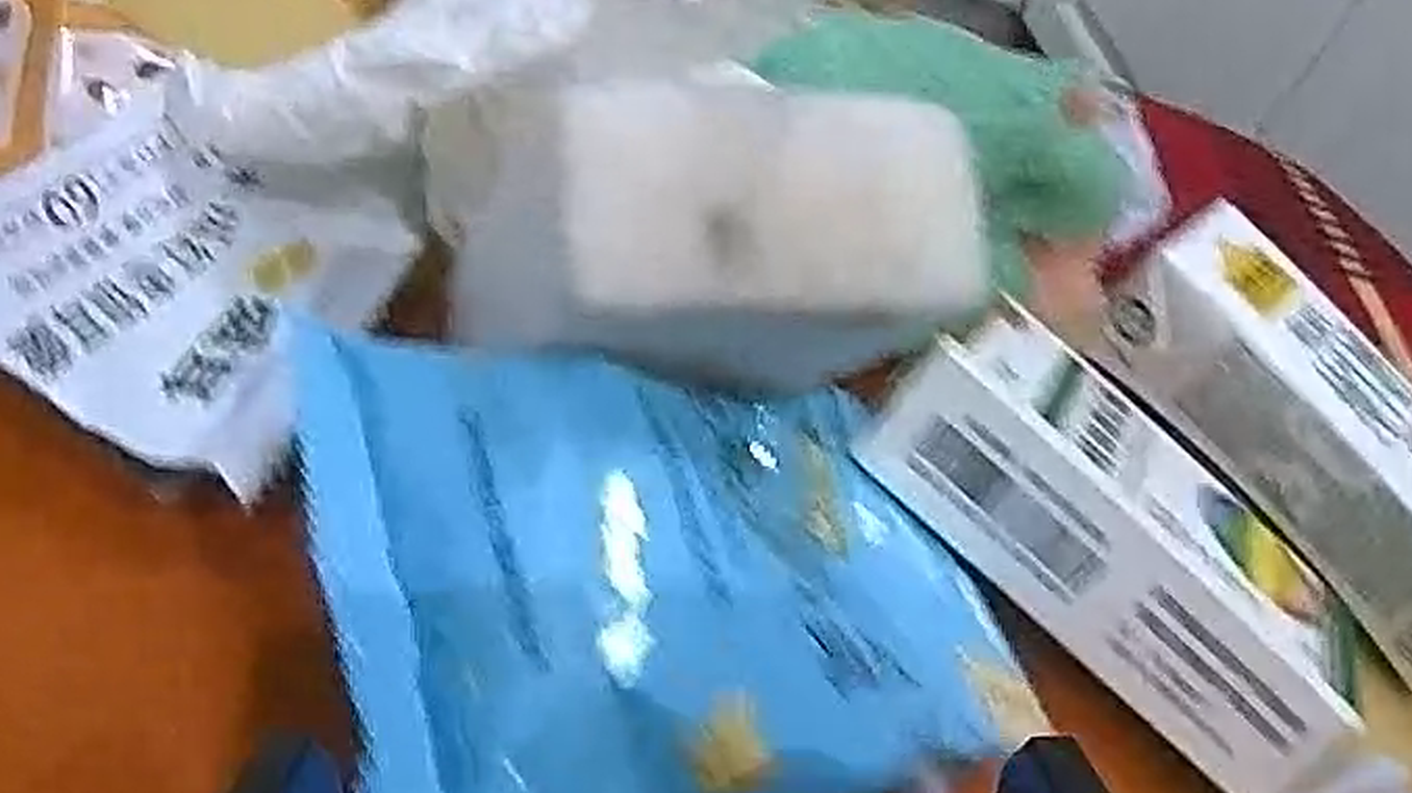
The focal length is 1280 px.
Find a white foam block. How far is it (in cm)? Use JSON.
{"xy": [723, 234], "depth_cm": 14.8}
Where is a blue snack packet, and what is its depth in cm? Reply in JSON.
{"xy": [619, 608], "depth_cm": 14.9}
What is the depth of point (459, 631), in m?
0.146
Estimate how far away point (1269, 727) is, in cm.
20.4
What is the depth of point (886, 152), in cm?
15.6
